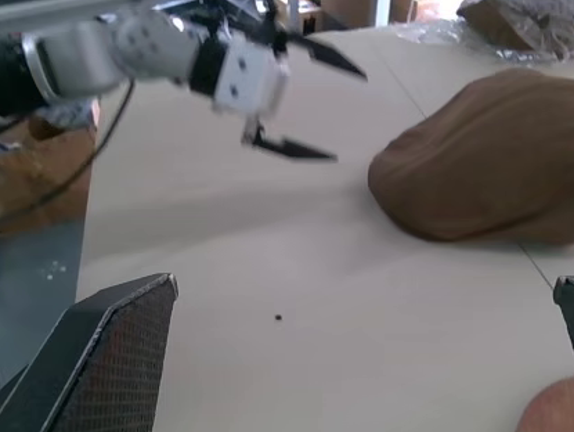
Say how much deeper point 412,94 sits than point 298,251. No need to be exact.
21 cm
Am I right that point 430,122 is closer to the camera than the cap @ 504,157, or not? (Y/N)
N
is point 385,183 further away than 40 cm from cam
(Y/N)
Y
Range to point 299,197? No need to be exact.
55 cm
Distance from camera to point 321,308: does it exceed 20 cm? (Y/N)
Y
